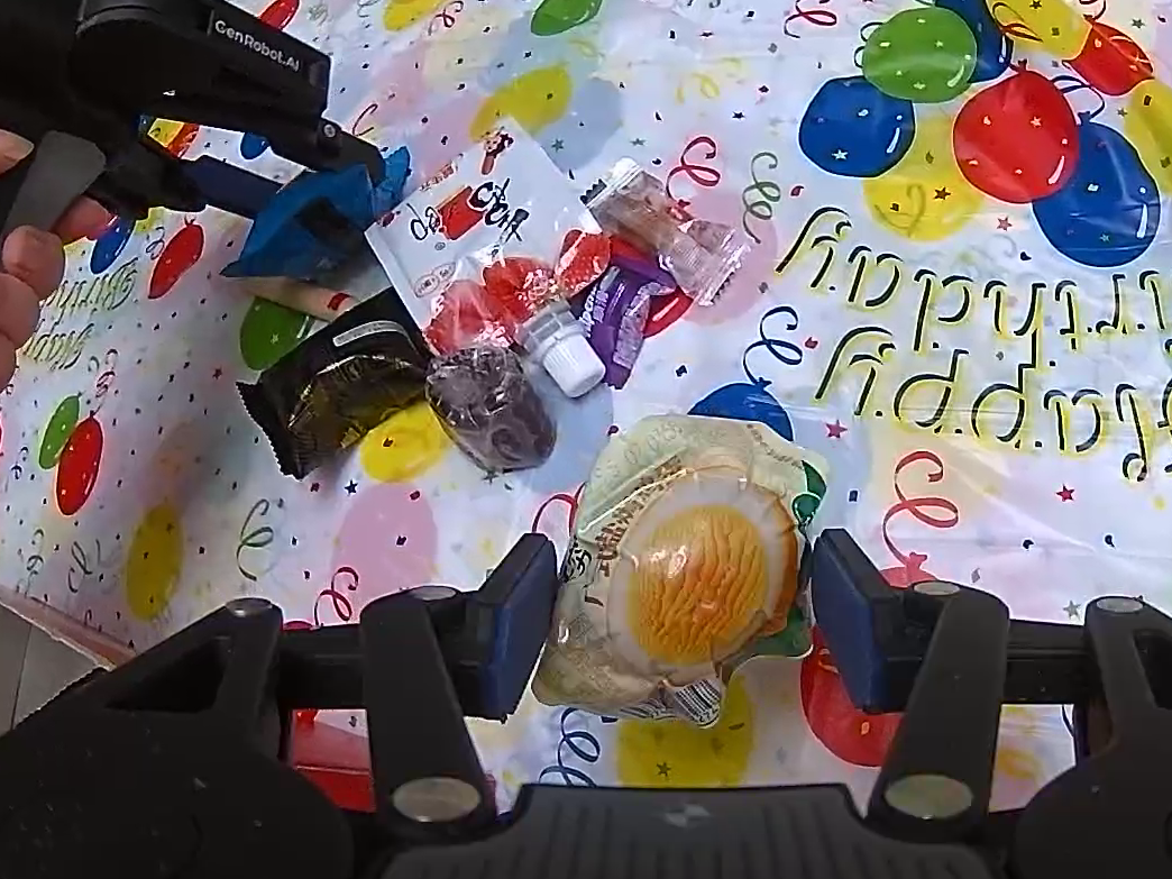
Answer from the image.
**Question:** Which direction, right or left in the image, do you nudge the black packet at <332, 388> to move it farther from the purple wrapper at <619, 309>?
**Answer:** Left

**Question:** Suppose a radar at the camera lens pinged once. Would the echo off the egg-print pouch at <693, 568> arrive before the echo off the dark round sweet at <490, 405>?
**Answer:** Yes

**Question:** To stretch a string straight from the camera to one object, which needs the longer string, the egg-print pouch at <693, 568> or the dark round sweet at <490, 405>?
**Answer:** The dark round sweet

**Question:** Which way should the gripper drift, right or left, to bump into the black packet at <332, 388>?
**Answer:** Left

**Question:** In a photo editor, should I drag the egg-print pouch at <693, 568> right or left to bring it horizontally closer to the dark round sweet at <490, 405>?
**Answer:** Left

